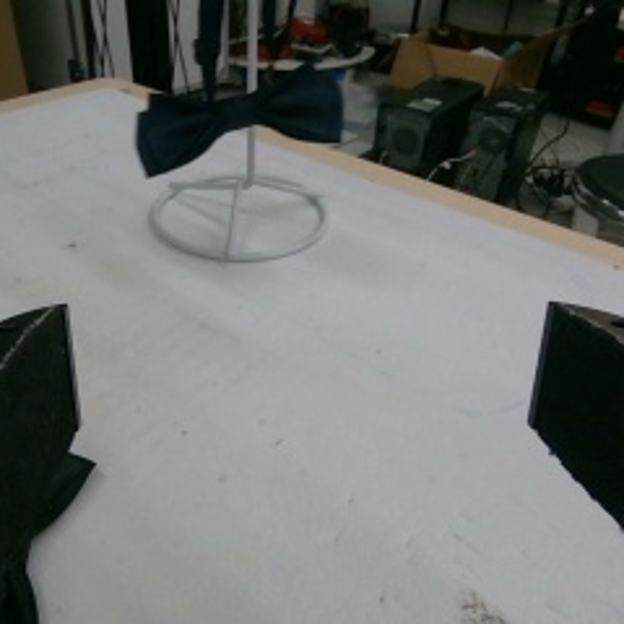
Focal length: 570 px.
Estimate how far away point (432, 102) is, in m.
1.62
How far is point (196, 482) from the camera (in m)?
0.25
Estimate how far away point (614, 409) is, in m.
0.08
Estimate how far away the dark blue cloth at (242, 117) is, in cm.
32.3
